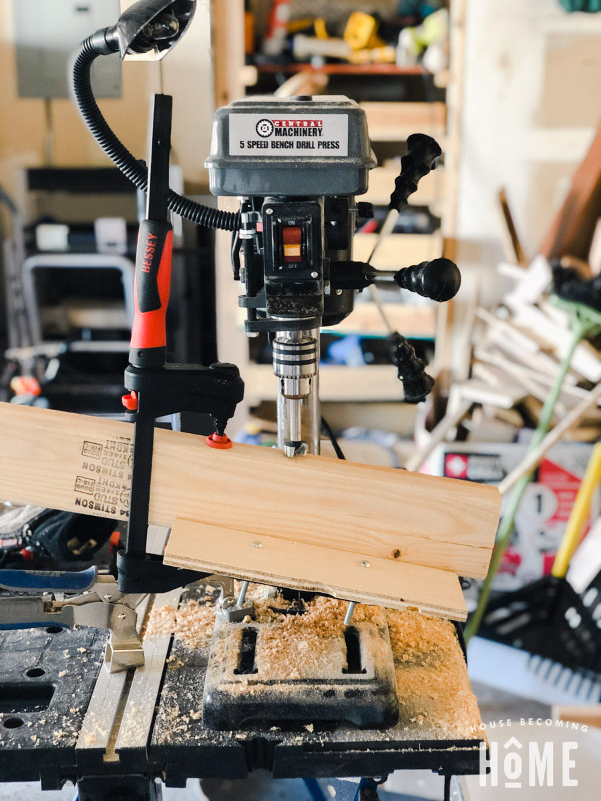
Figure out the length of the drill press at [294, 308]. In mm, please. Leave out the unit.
570

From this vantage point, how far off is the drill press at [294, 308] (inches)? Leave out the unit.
42.2

